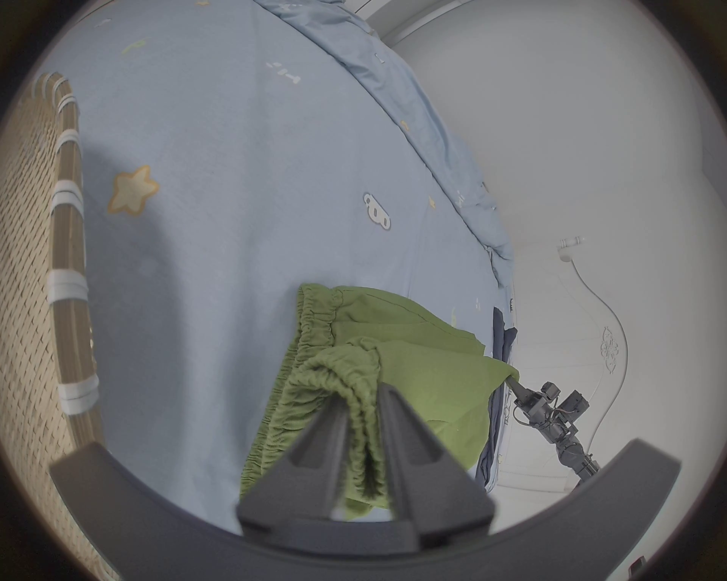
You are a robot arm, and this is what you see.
Between the spot at (226,408) and the spot at (485,303), the one lying at greater depth is the spot at (485,303).
Between the spot at (228,233) and the spot at (226,408), the distance is 11.1 centimetres.
Between the spot at (494,271) and the spot at (278,142), the one that lies farther from the camera is the spot at (494,271).
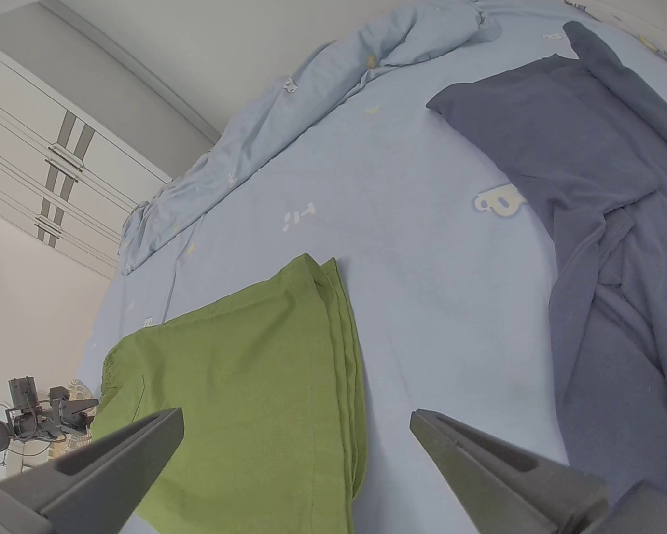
Between the spot at (264,308) and the spot at (354,114), the one lying at greater depth is the spot at (354,114).
Between the spot at (299,272) and the spot at (494,274), the distance is 14.9 centimetres.
Between the spot at (299,272) and the spot at (494,274), the one that lies farther from the camera is the spot at (299,272).
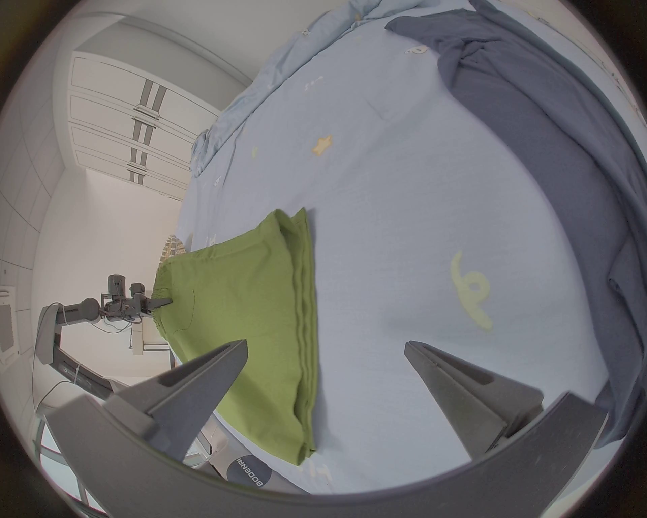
Between the spot at (295,349) and the spot at (272,234), the one lying at greater depth is the spot at (272,234).
Between the spot at (426,210) and the spot at (340,195), the distance is 8.4 centimetres.
Between the spot at (426,210) and the spot at (340,195), the one that lies farther from the camera is the spot at (340,195).
